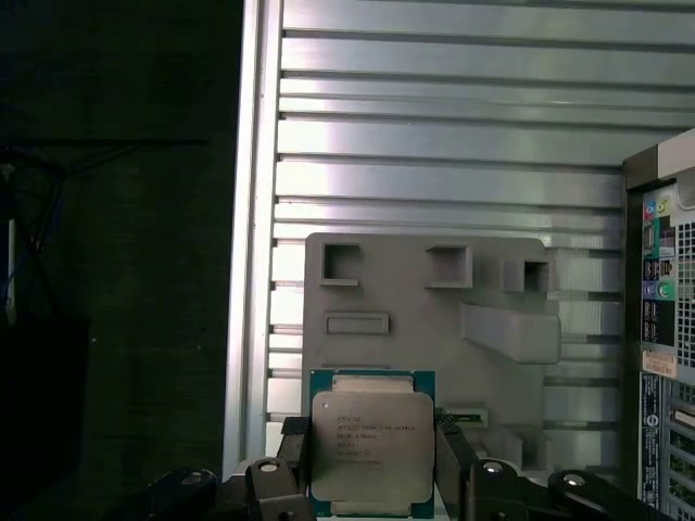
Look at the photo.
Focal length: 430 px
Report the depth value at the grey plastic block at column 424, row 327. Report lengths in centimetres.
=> Approximately 38.9 cm
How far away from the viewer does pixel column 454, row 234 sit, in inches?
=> Approximately 15.7 in
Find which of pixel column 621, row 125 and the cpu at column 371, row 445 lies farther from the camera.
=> Pixel column 621, row 125
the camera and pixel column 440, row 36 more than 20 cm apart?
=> Yes
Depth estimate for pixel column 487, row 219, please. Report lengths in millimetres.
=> Approximately 401 mm
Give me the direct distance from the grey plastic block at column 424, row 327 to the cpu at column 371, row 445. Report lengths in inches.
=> Approximately 9.8 in
